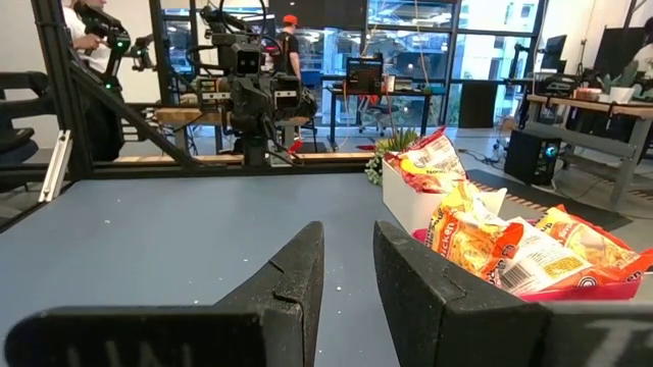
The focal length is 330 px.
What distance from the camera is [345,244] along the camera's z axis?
0.44m

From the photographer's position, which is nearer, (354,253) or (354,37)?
(354,253)

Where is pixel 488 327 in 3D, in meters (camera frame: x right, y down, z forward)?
(0.023, 0.021, 0.047)

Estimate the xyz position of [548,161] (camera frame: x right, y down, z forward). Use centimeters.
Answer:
(212.4, -20.1, 314.0)

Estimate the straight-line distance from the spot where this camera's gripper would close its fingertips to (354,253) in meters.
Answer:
0.32

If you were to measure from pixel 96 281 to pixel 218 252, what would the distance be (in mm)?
135

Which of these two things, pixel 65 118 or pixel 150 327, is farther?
pixel 65 118

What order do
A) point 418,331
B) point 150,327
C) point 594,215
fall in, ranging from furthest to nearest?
point 594,215, point 418,331, point 150,327

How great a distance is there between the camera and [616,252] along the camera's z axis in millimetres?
311

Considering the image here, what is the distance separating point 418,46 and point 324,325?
4042mm

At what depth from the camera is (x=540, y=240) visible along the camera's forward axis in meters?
0.30

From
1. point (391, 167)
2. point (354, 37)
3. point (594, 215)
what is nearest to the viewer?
point (391, 167)

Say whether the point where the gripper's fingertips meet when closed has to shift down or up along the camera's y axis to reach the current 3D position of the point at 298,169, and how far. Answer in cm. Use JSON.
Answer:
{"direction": "up", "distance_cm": 4.8}

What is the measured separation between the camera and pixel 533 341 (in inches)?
1.51

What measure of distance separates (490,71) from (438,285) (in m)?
4.69

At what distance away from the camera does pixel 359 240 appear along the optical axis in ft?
1.47

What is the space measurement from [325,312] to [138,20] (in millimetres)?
3467

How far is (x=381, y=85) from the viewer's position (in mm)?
3482

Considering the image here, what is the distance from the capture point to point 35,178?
2.206ft

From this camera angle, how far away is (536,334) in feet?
0.12

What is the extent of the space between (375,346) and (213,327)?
28.4 centimetres

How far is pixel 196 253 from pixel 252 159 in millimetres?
365

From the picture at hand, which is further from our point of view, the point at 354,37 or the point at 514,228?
the point at 354,37

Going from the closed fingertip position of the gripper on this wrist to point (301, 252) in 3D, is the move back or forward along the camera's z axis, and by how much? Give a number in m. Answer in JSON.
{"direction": "back", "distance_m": 0.028}

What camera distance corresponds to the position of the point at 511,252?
294 mm

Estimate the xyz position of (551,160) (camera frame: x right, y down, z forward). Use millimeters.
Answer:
(2158, -211, 3145)

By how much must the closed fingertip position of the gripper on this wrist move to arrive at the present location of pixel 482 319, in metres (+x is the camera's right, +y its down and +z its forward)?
(0.013, 0.002, -0.060)
